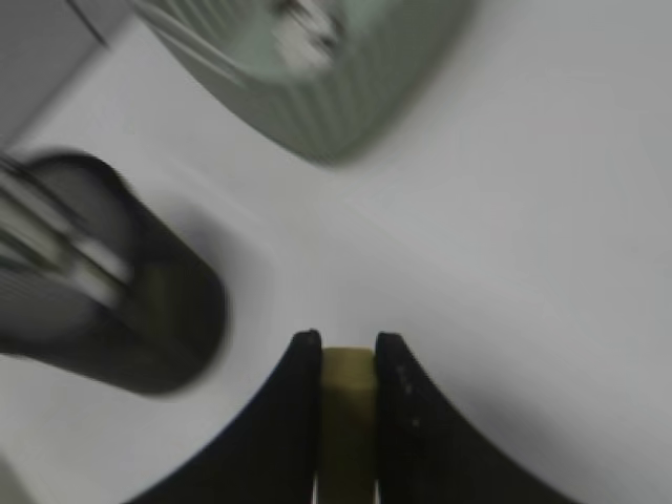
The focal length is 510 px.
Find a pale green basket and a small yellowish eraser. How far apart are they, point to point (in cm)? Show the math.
Pale green basket: at (323, 118), depth ≈ 25.6 cm
Small yellowish eraser: at (347, 404), depth ≈ 9.8 cm
Offset across the image ≈ 9.0 cm
Depth offset = 25.6 - 9.8 = 15.8 cm
Distance = √(offset across the image² + depth offset²) = √(9.0² + 15.8²) = 18.2 cm
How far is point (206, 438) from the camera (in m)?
0.258
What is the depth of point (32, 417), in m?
0.276
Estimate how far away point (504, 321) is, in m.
0.257
